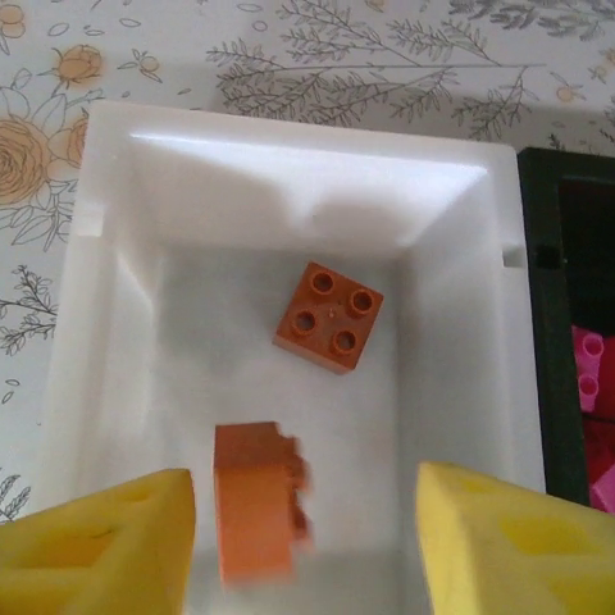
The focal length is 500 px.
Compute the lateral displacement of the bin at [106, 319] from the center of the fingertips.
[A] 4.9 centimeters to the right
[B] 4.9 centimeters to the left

B

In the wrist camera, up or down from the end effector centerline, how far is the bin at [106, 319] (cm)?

1.5 centimeters up.

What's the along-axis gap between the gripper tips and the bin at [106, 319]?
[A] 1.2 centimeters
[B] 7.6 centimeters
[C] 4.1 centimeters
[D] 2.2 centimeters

C

